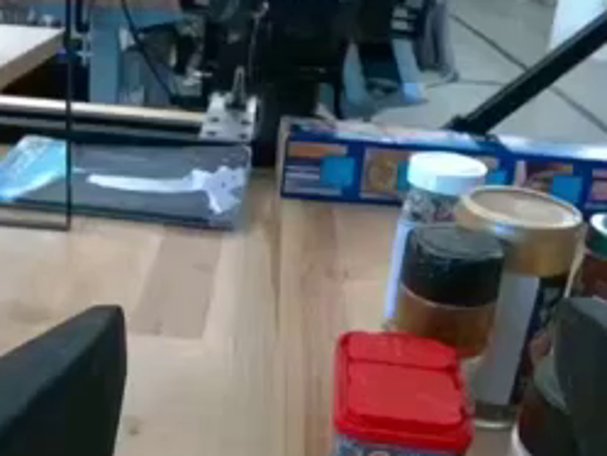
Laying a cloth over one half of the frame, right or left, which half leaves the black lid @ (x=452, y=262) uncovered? left
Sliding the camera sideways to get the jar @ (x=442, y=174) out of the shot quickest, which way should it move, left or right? left
